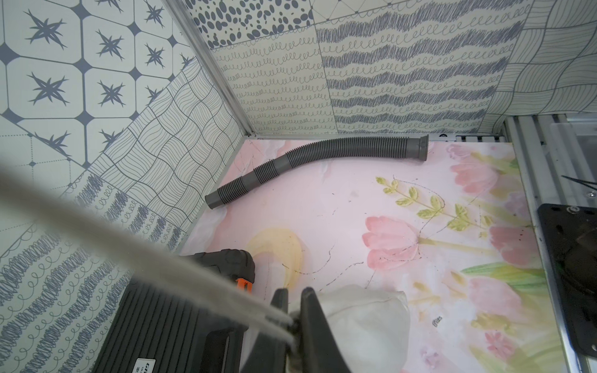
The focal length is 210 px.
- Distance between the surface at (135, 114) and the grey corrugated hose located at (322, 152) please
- Approx. 44.2 cm
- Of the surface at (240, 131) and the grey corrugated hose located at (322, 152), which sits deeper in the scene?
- The surface at (240, 131)
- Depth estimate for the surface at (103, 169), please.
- Approx. 42.4 cm
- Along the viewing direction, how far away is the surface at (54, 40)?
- Approx. 35.1 cm
